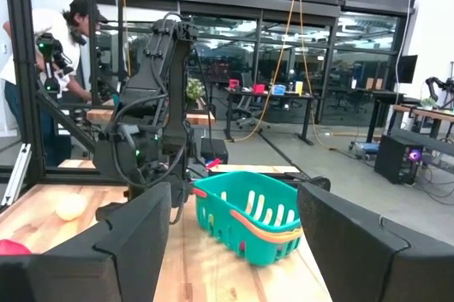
sideways offset of the red ball at (4, 247) from fingertips: left by 31 centimeters
jaw tips to the red ball at (4, 247) forward along the gripper's axis: 22 centimeters
